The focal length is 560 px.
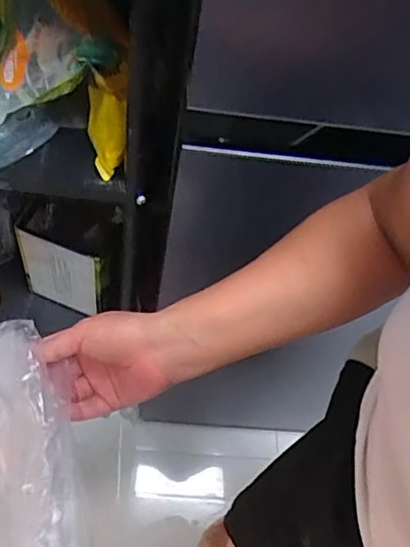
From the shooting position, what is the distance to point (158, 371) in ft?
1.42

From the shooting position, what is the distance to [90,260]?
836 millimetres

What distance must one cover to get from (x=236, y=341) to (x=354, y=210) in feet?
0.44

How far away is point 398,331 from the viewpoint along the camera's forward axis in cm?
33.9

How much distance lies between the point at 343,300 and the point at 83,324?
0.20 meters

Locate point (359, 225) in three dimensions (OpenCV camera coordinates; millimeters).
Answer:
(116, -36, 434)

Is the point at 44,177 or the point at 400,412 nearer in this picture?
the point at 400,412

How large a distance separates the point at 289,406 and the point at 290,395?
2.7 cm

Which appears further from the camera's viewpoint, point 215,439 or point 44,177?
point 215,439

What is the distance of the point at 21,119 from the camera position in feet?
2.20

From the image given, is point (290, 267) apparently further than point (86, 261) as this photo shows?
No

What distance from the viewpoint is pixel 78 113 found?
2.159 ft

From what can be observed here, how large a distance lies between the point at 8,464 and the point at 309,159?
38.7 centimetres

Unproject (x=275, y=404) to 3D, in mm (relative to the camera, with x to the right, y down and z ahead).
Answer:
(163, 302, 1286)

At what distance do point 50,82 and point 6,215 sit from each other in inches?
15.62

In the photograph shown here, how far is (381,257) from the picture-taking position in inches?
17.21

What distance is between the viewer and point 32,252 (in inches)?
34.19

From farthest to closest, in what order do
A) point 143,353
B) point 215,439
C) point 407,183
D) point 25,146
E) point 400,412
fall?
point 215,439, point 25,146, point 143,353, point 407,183, point 400,412

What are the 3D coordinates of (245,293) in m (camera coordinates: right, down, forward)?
(0.031, 0.015, 0.439)

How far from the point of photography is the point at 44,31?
59.6cm

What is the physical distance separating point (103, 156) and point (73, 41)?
0.420 feet

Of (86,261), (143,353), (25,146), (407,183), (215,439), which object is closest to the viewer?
(407,183)

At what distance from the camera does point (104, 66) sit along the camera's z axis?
1.995ft
